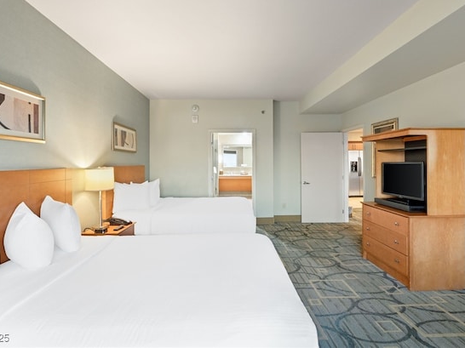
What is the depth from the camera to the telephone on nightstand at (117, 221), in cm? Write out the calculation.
Edge pixels: (105, 221), (131, 221)
Physical span across the view ≈ 32.9 cm
Span in pixels = 131 − 105 = 26 px
Focal length ≈ 250 px
Distance = focal length × physical span ÷ span in pixels = 250 × 32.9 ÷ 26 = 316.3 cm
